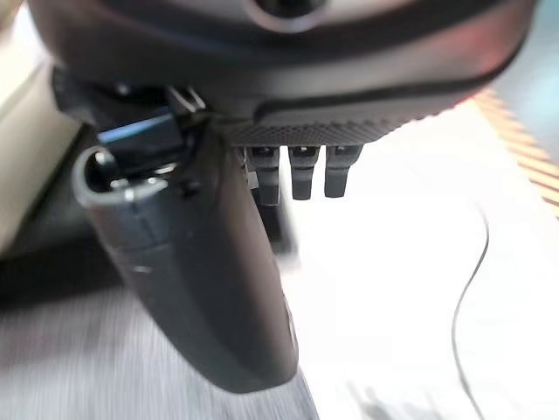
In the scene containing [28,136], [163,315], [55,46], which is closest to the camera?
[55,46]

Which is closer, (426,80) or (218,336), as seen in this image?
(426,80)

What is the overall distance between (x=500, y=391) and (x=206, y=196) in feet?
1.596

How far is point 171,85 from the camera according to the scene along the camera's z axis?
48 millimetres

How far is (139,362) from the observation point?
444 mm

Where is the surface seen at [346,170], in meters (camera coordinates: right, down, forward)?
(0.035, -0.025, 0.138)

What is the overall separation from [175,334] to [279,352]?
0.034m

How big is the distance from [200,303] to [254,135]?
0.045 m

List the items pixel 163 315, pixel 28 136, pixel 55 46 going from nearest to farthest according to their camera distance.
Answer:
1. pixel 55 46
2. pixel 163 315
3. pixel 28 136

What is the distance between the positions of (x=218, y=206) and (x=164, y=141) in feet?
0.054

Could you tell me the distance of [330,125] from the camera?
0.223 feet

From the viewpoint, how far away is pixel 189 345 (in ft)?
0.233

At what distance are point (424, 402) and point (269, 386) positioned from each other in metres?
0.384

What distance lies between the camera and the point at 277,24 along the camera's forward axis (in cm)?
4.0

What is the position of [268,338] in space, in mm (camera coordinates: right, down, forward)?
(-3, 35, 78)

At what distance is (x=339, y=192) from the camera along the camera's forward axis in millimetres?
155

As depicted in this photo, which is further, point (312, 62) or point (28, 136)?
point (28, 136)

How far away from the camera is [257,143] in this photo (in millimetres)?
74

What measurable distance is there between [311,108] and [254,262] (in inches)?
1.56

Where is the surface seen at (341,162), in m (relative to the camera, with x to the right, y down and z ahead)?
(0.031, -0.028, 0.128)

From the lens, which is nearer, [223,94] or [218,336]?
[223,94]

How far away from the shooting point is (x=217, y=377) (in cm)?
8.1

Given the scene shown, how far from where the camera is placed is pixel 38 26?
0.136 ft
